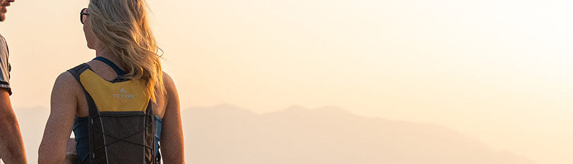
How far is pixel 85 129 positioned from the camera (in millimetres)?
4075

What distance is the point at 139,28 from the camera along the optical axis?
13.6ft

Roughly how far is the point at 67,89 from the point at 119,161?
439mm

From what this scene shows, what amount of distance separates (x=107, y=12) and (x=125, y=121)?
545 mm

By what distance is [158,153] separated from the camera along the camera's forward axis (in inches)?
171

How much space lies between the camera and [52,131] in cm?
391

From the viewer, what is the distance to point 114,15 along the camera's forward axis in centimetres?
406

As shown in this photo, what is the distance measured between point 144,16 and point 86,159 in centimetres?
78

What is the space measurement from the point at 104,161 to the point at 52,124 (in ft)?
1.04

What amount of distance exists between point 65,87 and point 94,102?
0.16 metres

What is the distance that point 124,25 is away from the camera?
13.3ft

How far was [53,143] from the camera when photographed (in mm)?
3912

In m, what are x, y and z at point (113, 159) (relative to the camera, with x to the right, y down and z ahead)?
(-0.85, 0.38, 4.06)

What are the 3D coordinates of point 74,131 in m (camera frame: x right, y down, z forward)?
(-1.07, 0.25, 4.14)

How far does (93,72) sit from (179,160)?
72 cm

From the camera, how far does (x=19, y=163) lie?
13.9 ft

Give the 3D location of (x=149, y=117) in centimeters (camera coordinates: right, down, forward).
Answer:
(-70, 18, 417)

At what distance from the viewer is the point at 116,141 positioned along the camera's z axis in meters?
4.06
